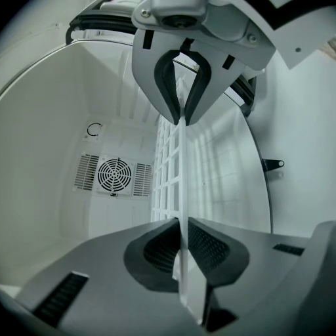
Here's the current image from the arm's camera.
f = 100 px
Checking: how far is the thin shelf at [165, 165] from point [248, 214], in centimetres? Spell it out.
Twenty centimetres

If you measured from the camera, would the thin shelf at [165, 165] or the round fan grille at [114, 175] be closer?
The thin shelf

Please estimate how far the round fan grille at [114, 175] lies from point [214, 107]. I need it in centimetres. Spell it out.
Thirty-two centimetres

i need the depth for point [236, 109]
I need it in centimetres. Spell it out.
Twenty-two centimetres

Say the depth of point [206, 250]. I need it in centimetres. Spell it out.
Six centimetres

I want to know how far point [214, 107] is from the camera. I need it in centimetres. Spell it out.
Twenty-four centimetres

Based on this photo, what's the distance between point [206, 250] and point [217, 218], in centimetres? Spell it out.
Twenty centimetres

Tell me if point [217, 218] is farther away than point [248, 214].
Yes

